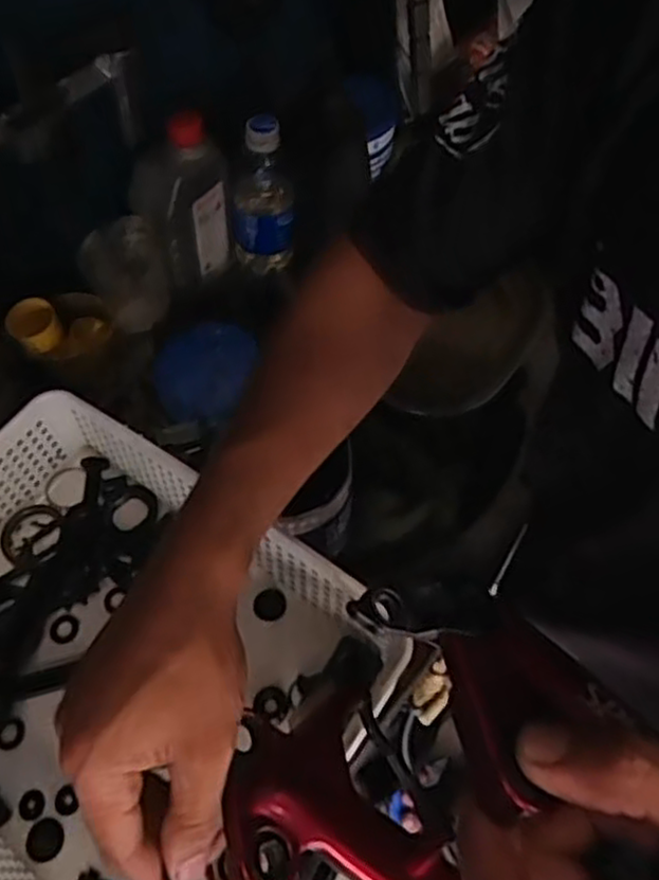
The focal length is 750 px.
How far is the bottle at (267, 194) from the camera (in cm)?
70.8
